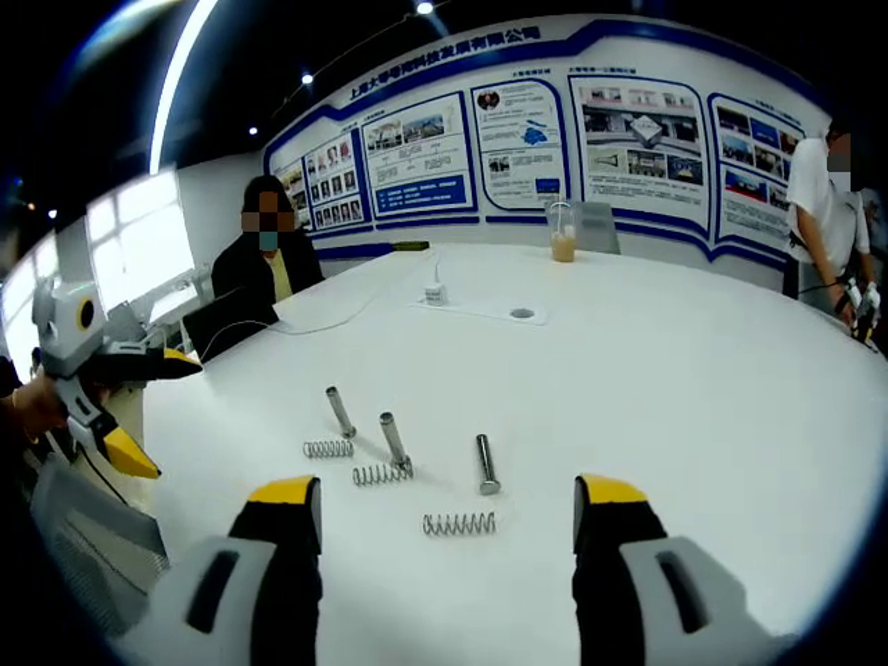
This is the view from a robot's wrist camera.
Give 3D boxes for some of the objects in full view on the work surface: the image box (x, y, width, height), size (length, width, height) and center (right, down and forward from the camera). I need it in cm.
metal pin: [380, 412, 31, 57], [1.2, 1.2, 5.6], [-4.0, 9.2, 23.0] cm

